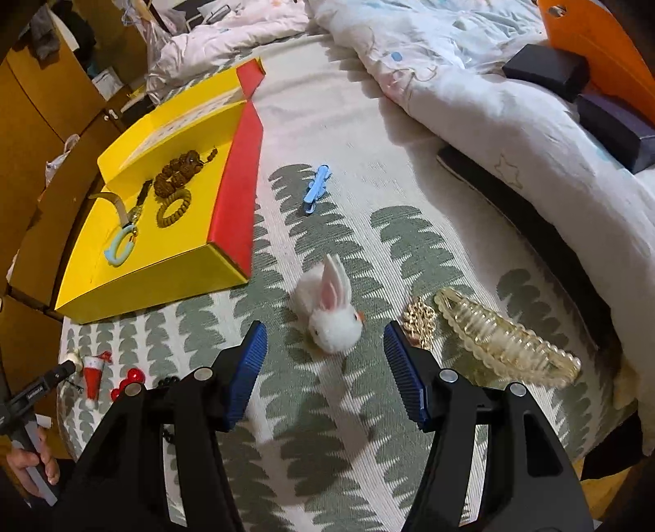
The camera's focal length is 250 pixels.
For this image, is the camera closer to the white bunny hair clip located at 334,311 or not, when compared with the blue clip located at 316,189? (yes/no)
Yes.
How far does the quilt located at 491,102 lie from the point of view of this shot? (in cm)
Approximately 14.6 cm.
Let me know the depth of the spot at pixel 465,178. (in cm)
Approximately 22.0 cm.
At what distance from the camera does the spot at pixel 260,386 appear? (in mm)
Approximately 165 mm.
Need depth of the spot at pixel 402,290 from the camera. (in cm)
Approximately 17.3 cm.
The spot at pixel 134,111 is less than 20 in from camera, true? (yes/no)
No.
